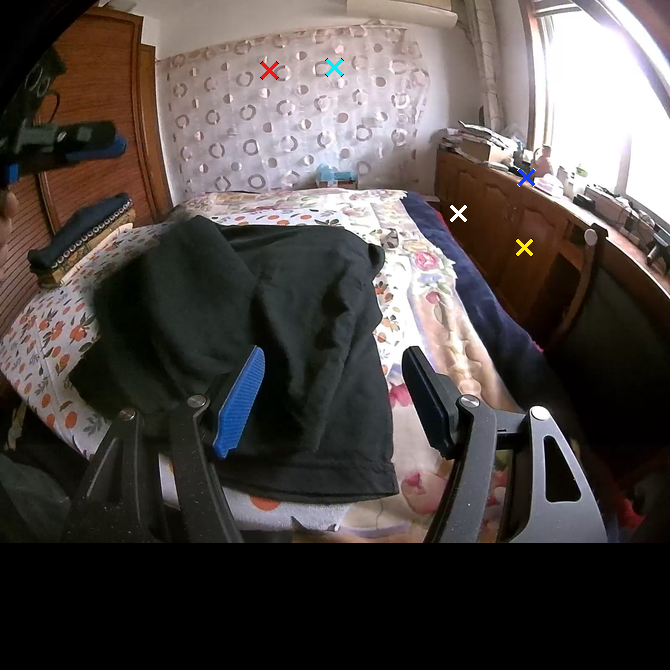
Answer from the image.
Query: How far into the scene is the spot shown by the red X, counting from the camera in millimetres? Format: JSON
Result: {"value_mm": 1527}
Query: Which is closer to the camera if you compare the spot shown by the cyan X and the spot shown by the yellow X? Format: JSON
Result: {"value": "spot shown by the yellow X"}
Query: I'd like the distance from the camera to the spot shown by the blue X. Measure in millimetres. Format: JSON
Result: {"value_mm": 1167}
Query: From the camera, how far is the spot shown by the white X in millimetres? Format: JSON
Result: {"value_mm": 1730}
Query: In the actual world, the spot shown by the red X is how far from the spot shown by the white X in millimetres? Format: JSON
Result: {"value_mm": 1906}
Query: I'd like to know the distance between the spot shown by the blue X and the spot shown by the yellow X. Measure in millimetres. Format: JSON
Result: {"value_mm": 527}
